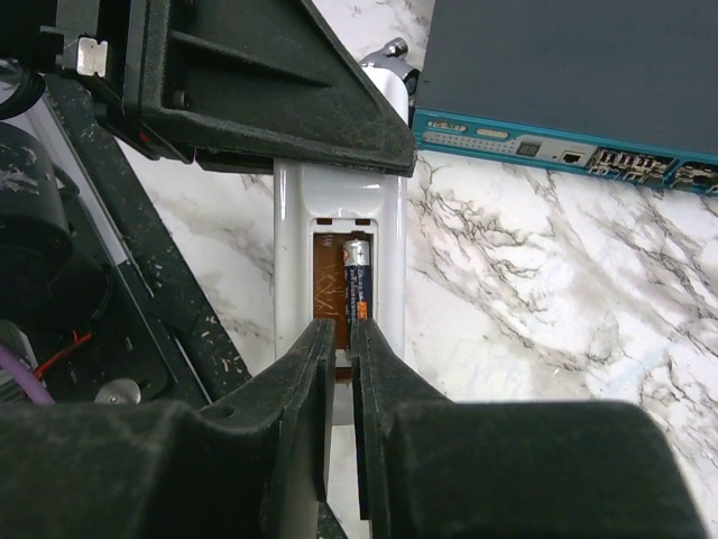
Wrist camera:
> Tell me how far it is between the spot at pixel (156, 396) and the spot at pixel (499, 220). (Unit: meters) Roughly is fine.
0.28
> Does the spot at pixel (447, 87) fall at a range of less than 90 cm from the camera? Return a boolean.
true
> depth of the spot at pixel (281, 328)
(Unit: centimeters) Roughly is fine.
16
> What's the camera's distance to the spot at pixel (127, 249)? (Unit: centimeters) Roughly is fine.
35
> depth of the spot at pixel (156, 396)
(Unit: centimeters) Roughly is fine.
29
